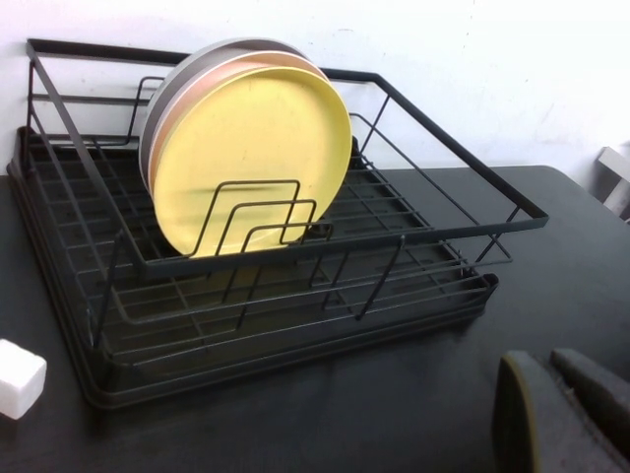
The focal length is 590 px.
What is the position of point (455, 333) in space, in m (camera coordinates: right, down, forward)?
(0.148, 0.091, 0.612)

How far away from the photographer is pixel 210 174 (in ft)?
1.72

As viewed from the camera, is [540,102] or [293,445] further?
[540,102]

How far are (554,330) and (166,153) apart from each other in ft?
1.55

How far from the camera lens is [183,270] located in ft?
1.16

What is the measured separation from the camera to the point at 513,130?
3.337 ft

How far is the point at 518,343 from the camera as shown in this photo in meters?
0.64

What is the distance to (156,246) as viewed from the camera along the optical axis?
1.746 feet

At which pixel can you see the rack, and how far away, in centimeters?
(296,336), 51.4 centimeters

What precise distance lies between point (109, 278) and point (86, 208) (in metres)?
0.20

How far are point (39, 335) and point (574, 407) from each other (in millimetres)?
430

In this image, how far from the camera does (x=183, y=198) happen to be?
513 millimetres

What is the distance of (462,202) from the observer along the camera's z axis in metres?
0.88

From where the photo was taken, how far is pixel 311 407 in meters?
0.47

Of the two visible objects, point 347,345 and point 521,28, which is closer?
point 347,345

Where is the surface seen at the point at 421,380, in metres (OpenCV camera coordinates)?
(0.099, 0.123, 0.538)

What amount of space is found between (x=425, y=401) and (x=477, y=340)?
12.7cm

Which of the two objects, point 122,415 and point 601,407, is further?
point 122,415
